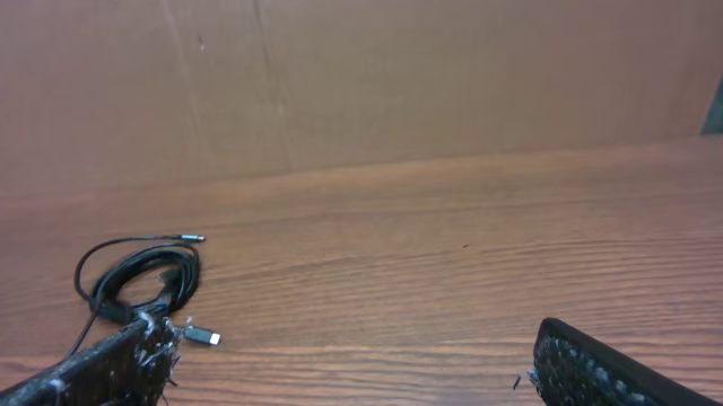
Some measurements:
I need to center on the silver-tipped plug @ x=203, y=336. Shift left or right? left
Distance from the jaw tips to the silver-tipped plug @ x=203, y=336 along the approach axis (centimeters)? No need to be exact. 18 cm
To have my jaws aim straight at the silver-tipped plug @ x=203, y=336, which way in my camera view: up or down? down
